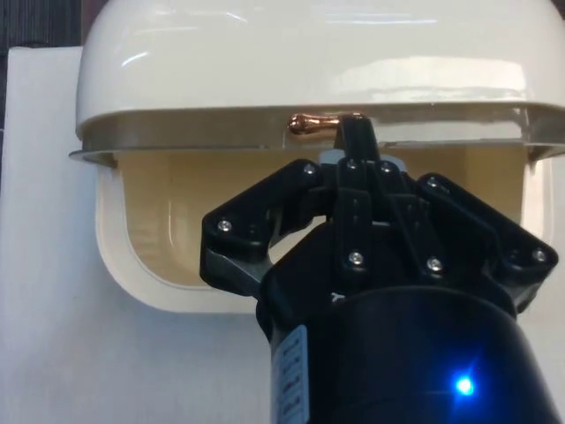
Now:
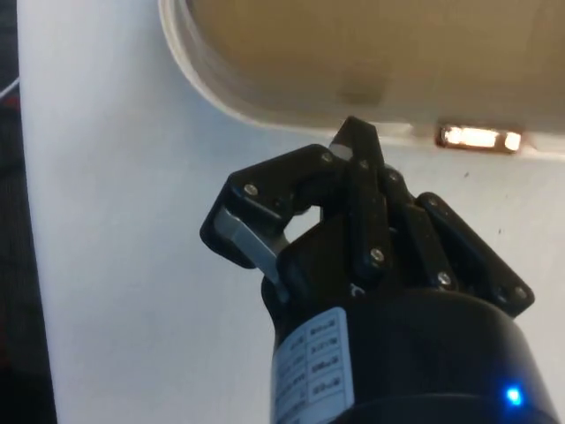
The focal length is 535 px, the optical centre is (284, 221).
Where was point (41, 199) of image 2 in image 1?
[4, 407]
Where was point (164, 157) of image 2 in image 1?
[113, 358]
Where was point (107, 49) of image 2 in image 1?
[69, 274]
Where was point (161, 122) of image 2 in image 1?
[111, 327]
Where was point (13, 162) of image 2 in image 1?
out of view
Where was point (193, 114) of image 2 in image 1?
[138, 318]
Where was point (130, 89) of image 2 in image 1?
[86, 303]
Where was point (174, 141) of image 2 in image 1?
[121, 343]
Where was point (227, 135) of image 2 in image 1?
[166, 333]
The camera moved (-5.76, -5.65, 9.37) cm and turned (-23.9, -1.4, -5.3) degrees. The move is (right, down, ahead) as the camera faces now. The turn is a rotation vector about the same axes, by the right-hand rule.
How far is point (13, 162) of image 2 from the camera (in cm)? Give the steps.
Match in image 1: out of view, so can't triangulate
Estimated depth ≈ 136.3 cm
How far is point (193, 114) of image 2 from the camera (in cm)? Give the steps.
Match in image 1: (138, 318)
Lens distortion: small
With the camera's turn undone = (138, 318) rotated by (23.9, 1.4, 5.3) degrees = (152, 78)
Shift in x = 152 − 193 = -41 px
Pixels from centre = 152 − 284 = -132 px
Depth = (focal length × move right − pixels from centre × move ahead) / shift = (535 × (-5.76) − (-132) × 9.37) / (-41) = (-3081.6 − (-1236.84)) / (-41) = -1844.76 / (-41) = 45.0 cm
